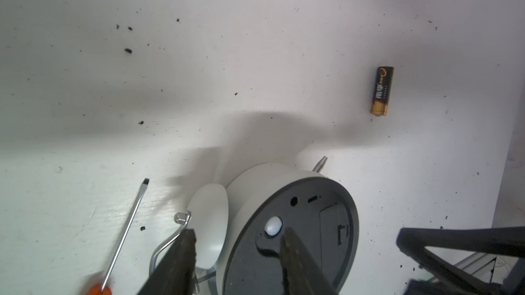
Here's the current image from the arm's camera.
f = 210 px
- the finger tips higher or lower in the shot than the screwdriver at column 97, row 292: Higher.
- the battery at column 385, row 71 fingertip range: 222 mm.
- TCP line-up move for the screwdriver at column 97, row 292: 95 mm to the left, 73 mm down.
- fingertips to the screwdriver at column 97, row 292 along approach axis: 14 mm.
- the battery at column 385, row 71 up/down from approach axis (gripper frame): 30 mm up.
